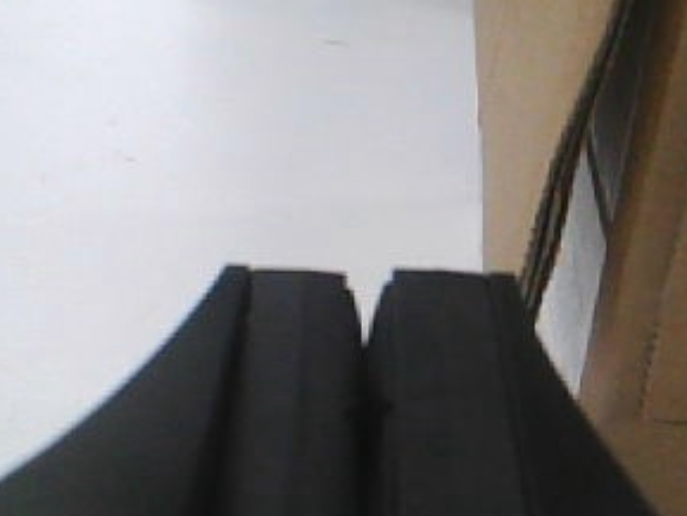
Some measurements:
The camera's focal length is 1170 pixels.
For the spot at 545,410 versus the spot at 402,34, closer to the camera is the spot at 545,410.
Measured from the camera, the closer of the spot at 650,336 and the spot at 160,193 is the spot at 650,336.
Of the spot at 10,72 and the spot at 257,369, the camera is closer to the spot at 257,369.
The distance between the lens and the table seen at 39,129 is 518 millimetres.
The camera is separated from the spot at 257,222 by 469 millimetres.
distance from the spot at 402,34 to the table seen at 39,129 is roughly 217 millimetres
